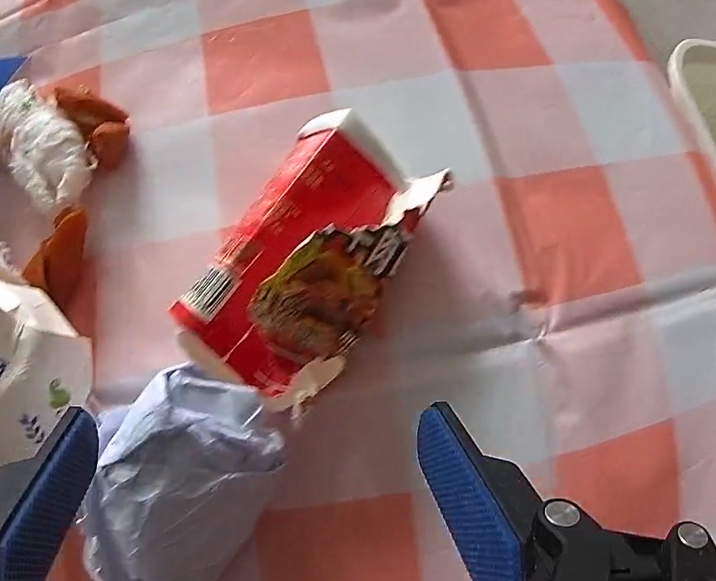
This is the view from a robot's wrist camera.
Query: I'd like to know the distance between point (138, 492) and point (512, 344). Measure in inches.
Result: 5.4 in
Query: Quick one: depth of point (575, 412)? Measure in inches.
Result: 6.8 in
Query: camera to point (12, 215) distance pls
Measure in inches.
Result: 7.7 in
